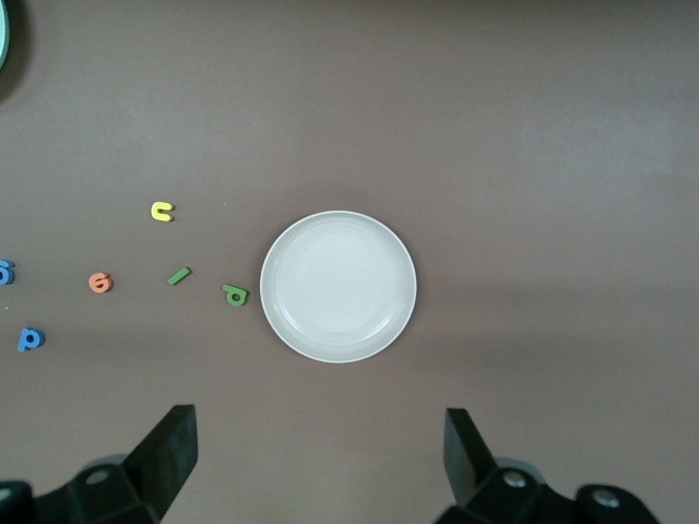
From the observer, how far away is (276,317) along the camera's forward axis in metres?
0.551

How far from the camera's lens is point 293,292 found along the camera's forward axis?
55.6 centimetres

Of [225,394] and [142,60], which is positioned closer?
[142,60]

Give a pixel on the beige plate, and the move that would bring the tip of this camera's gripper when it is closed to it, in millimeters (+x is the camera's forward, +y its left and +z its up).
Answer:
[338,287], offset (394, 8, 28)

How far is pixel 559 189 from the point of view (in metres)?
0.545

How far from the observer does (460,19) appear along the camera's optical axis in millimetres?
511

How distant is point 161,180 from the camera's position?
21.14 inches

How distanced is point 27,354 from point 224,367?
0.880ft

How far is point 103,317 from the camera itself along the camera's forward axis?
0.564 m

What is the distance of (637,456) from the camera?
60.6cm

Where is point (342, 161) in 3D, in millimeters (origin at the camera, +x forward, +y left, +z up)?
(536, 12, 130)

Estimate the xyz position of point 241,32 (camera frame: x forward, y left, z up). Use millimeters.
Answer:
(510, 134, 282)

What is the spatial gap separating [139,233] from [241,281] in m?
0.146

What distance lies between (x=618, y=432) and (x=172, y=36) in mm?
800

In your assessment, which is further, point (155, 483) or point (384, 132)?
point (384, 132)

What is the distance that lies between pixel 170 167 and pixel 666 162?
2.091ft

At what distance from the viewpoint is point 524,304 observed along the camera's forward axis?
0.569 meters
